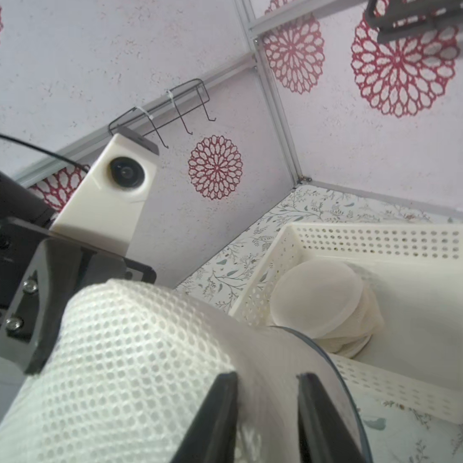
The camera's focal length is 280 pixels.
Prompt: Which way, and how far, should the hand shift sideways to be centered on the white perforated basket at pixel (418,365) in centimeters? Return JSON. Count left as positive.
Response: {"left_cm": -20.6}

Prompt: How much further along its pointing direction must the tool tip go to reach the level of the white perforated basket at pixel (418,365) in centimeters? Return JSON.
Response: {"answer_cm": 20.5}

